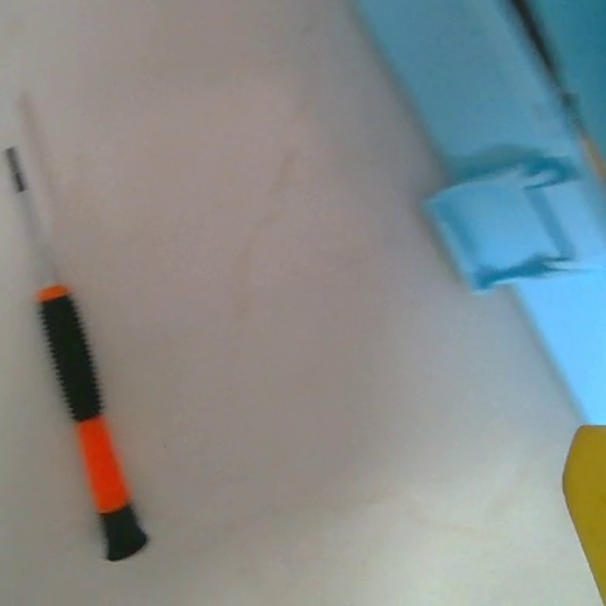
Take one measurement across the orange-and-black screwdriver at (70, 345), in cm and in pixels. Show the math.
Physical span ~ 14.6 cm
Edge pixels: (16, 150), (129, 555)
Span in the image = sqrt((129 - 16)**2 + (555 - 150)**2) = 420 px
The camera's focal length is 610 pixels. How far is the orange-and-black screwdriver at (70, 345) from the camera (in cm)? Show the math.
Depth = focal length * physical span / span in the image = 610 * 14.6 / 420 = 21.2 cm
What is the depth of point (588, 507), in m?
0.09
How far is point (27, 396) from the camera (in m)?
0.21
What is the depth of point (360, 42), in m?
0.27
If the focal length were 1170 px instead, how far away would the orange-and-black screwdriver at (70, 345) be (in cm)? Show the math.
Depth = focal length * physical span / span in the image = 1170 * 14.6 / 420 = 40.7 cm
